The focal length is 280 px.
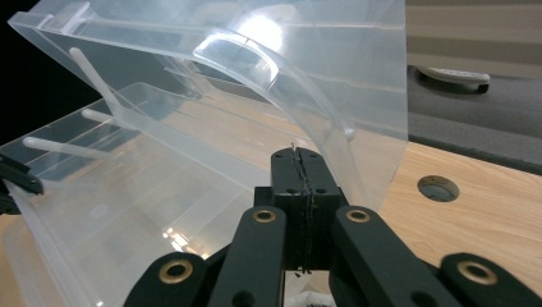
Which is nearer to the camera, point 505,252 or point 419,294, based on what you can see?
point 419,294

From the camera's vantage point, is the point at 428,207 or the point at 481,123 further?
the point at 481,123

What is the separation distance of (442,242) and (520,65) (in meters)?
1.135

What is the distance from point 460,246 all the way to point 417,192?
0.277 feet

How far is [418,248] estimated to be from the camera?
1.007ft

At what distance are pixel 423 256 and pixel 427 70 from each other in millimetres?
1722

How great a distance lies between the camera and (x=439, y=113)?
1.500 metres

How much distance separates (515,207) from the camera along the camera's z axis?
0.329 m

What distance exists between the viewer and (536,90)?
1522 millimetres

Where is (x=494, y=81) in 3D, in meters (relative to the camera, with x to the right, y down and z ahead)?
(1.342, -0.432, 1.654)

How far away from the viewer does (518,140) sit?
4.116ft

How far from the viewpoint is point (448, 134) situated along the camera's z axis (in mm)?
1354

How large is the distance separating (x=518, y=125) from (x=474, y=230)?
4.634ft

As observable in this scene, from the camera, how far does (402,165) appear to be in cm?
41.0

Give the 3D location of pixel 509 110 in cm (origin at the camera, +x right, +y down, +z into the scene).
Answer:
(123.5, -22.0, 142.5)

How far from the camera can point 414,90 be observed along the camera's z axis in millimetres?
1721

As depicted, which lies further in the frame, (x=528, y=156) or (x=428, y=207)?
(x=528, y=156)
